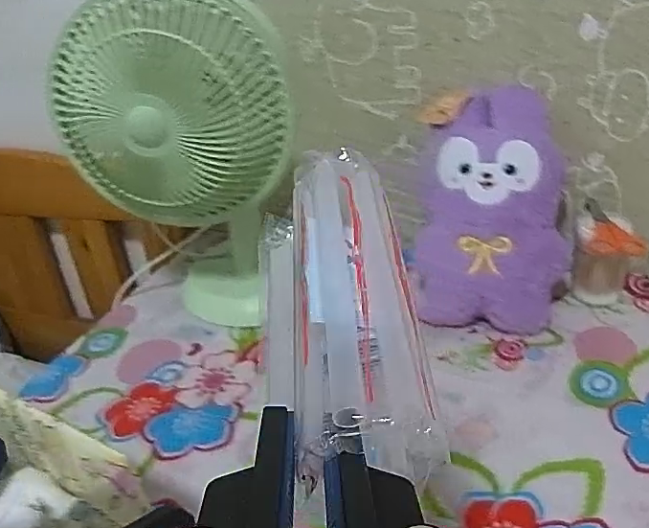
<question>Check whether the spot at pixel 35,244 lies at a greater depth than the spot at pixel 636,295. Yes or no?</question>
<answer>yes</answer>
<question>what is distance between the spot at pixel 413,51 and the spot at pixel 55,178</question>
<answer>0.525 m</answer>
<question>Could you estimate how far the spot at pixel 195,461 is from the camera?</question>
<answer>0.403 m</answer>
